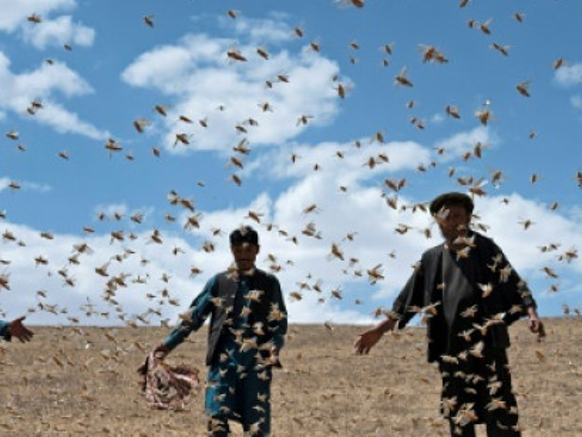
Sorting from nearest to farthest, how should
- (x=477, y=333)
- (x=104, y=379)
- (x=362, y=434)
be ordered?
(x=477, y=333) < (x=362, y=434) < (x=104, y=379)

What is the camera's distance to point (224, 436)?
8719 millimetres

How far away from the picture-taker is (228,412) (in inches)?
346

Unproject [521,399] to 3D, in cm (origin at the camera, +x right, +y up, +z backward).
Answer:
(405, -318, -1840)

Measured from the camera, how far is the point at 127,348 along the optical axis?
1071 inches

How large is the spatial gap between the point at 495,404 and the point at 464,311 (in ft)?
2.54

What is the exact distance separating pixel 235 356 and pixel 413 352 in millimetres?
16584

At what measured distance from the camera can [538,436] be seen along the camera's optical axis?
13677mm

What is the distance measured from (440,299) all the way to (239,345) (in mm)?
1731

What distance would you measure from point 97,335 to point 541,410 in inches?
633

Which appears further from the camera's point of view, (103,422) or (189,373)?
(103,422)

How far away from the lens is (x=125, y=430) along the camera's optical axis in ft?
52.2

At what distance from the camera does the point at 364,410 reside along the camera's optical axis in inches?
697

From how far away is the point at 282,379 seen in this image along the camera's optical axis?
21798mm

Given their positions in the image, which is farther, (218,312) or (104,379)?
(104,379)

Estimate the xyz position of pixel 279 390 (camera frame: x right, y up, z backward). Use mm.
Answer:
(-212, -3294, -20282)

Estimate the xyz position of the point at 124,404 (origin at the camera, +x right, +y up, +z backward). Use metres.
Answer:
(-2.94, -3.31, -18.98)

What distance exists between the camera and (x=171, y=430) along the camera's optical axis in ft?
52.5

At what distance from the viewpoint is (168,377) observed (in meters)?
9.64

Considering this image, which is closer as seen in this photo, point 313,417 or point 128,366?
point 313,417

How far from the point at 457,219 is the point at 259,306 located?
6.29 feet

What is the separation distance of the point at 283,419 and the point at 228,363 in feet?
27.8

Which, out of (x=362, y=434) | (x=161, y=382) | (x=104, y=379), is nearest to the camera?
(x=161, y=382)
